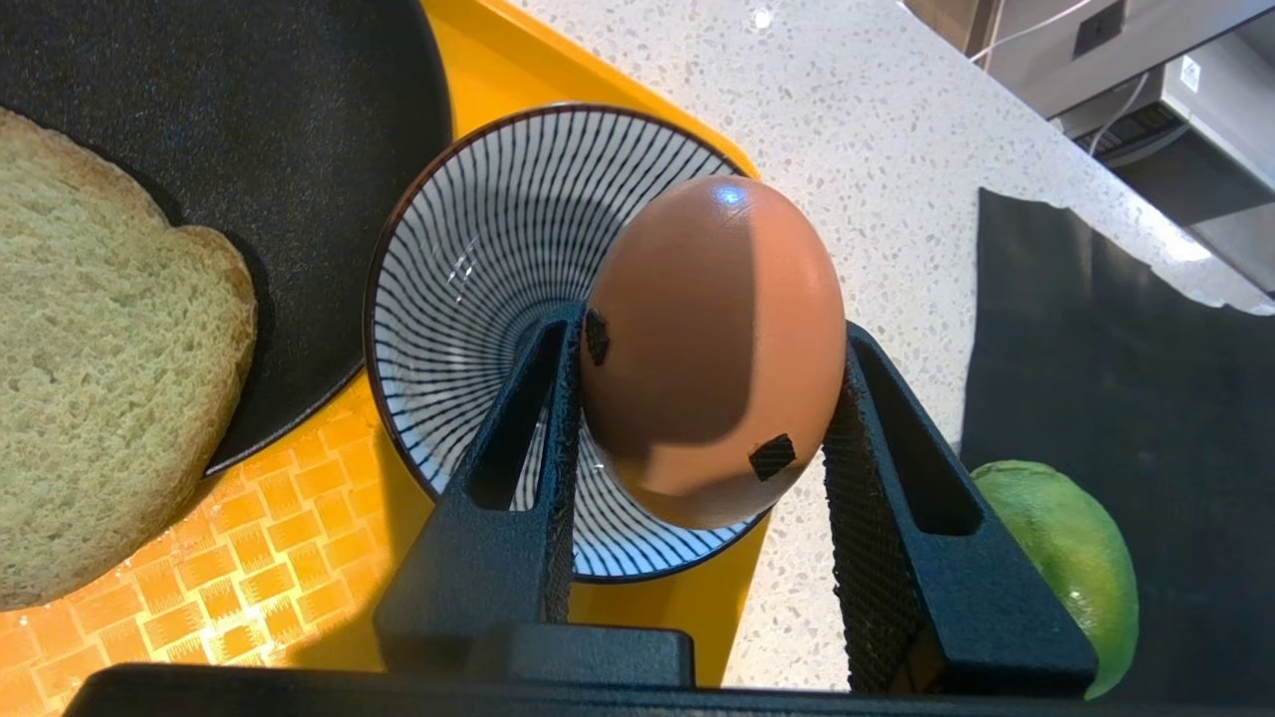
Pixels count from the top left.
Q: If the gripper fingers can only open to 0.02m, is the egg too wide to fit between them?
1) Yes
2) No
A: 1) Yes
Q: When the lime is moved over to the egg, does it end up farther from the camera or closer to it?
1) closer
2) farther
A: 1) closer
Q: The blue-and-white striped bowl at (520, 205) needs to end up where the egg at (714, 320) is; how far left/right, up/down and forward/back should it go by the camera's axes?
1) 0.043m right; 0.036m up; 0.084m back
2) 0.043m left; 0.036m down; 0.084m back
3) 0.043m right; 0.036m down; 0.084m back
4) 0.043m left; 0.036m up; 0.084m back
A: 3) 0.043m right; 0.036m down; 0.084m back
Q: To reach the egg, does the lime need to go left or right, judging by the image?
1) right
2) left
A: 2) left
